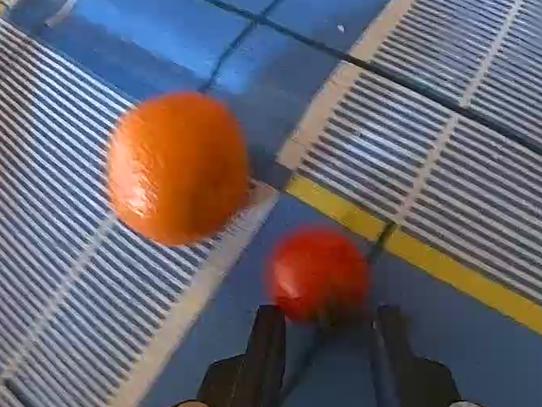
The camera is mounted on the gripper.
Is the small red tomato near (318, 271) narrow enough to fit between fingers that open to 1 cm?

no

Take the small red tomato near (318, 271) as the reference point: in the frame, is the orange near (178, 167) up or down from it?

up

Which way across the photo must the small red tomato near (318, 271) be dragged so that it reaches the orange near (178, 167)? Answer right or left.

left

